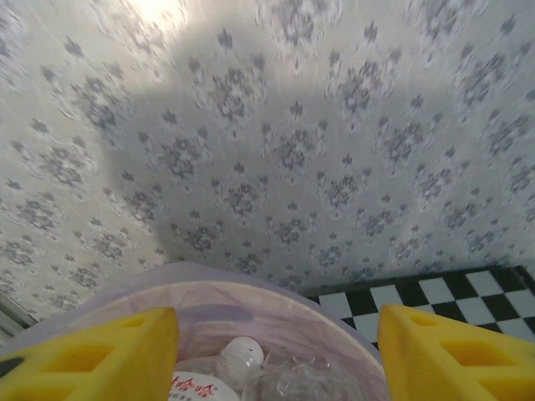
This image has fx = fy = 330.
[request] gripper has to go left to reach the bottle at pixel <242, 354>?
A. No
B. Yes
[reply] B.
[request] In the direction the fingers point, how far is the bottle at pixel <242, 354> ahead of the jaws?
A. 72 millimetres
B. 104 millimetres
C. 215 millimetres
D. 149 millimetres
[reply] B.
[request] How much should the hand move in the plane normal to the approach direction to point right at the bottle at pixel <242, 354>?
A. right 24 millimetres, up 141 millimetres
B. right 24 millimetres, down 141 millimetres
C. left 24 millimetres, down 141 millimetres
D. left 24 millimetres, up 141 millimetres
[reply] C.
